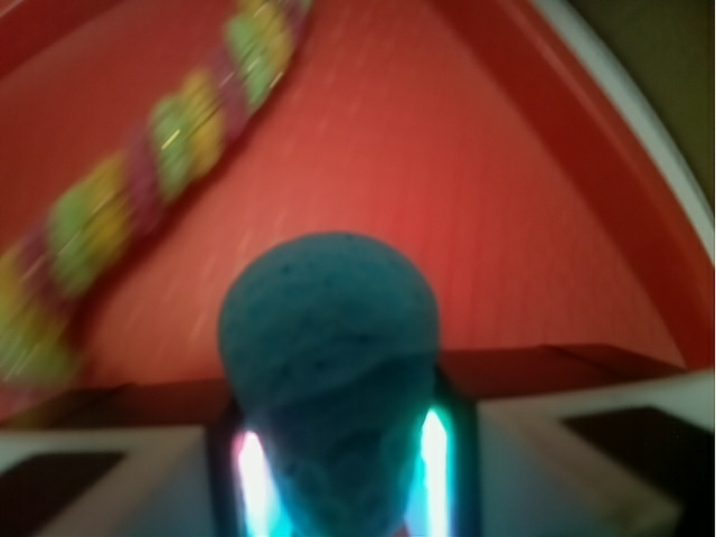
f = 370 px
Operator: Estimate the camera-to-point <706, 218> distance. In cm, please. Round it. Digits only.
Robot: 14
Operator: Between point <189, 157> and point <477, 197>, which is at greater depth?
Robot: point <477, 197>
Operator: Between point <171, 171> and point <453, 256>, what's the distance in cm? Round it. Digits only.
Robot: 8
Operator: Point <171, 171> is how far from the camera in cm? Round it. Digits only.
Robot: 9
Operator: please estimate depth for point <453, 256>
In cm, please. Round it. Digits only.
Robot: 11
